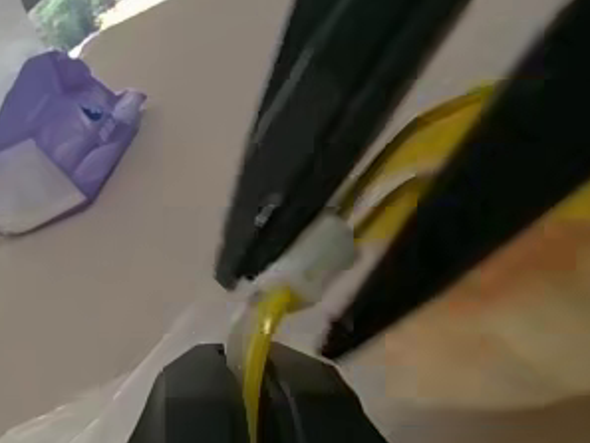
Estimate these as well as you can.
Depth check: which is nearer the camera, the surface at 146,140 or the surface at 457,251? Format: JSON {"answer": "surface at 457,251"}
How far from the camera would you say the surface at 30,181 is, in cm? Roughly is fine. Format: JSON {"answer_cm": 47}
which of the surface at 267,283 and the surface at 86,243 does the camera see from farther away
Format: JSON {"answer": "surface at 86,243"}
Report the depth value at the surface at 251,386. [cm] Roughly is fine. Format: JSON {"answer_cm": 8}
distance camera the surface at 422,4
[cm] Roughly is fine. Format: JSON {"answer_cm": 10}
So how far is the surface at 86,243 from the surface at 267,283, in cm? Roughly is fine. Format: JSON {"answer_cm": 36}
